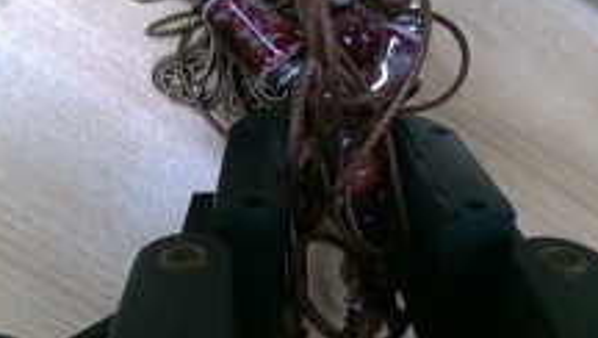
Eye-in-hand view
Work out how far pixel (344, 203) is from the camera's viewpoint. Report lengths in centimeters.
8.9
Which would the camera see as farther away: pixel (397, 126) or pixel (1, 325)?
pixel (1, 325)
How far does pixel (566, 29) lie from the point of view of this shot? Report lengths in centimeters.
10.7
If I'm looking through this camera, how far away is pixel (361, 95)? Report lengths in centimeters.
8.7
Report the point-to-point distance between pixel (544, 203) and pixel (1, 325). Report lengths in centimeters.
11.1
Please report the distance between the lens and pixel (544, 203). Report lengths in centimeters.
11.5
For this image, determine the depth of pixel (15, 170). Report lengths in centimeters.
11.5
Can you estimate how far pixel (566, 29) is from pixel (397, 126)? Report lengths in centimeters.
4.2
